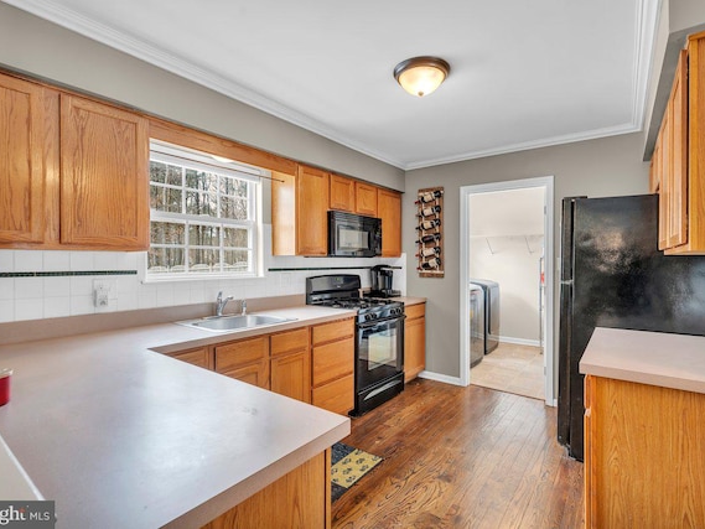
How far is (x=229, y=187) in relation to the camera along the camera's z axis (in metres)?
3.03

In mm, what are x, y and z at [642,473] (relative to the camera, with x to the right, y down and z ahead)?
(1147, 827, 1423)

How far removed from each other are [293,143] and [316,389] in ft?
6.27

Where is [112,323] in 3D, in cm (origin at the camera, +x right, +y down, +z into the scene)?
(-142, 35, 224)

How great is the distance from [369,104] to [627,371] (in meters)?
2.25

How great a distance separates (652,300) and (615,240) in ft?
1.30

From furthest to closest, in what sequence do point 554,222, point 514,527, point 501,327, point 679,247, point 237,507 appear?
point 501,327, point 554,222, point 514,527, point 679,247, point 237,507

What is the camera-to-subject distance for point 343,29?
184 centimetres

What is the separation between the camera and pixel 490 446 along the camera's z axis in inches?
103

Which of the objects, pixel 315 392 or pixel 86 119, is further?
pixel 315 392

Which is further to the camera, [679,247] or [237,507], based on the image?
[679,247]

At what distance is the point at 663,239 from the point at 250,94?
2.60 meters

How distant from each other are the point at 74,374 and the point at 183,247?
1.44m

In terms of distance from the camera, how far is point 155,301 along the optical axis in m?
2.46

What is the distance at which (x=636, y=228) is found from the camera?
2162 millimetres

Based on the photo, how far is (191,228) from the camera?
110 inches

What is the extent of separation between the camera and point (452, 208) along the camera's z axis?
3940mm

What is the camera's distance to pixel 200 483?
72 cm

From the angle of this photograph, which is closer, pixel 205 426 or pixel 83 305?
pixel 205 426

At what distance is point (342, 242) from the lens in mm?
3462

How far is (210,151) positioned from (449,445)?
103 inches

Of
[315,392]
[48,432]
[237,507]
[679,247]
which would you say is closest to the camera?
[237,507]

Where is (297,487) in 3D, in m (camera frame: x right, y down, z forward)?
(-0.13, 0.54, 0.89)
